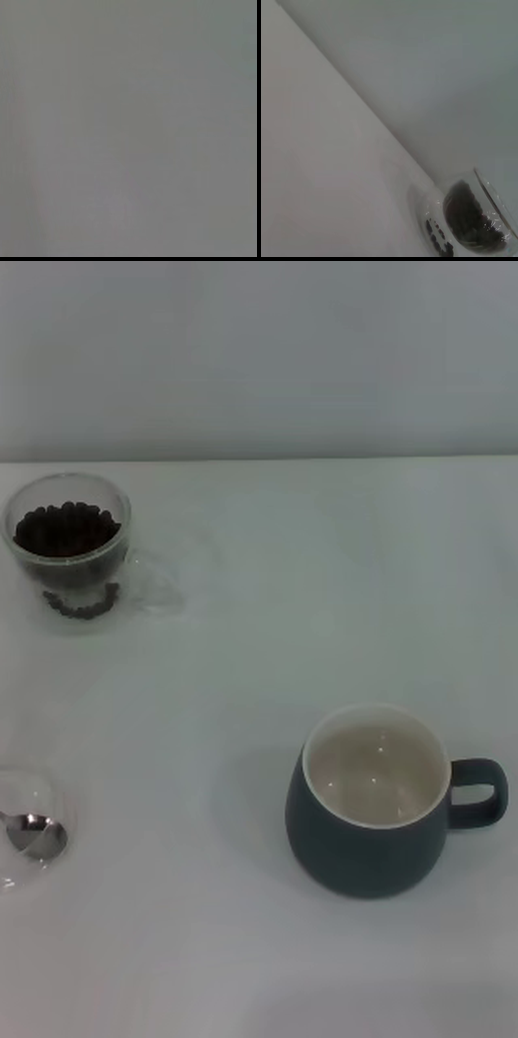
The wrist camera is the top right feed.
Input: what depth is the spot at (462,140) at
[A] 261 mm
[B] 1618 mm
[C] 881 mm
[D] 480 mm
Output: [D]
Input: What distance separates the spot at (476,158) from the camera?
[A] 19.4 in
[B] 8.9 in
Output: [A]
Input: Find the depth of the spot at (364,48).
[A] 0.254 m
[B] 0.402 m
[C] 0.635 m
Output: [B]
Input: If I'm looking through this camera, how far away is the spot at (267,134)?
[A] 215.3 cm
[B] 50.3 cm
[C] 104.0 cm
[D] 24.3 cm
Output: [D]
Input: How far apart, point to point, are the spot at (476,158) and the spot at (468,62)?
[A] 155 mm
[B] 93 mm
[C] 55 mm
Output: [A]
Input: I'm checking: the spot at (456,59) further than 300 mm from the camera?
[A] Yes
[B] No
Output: [A]
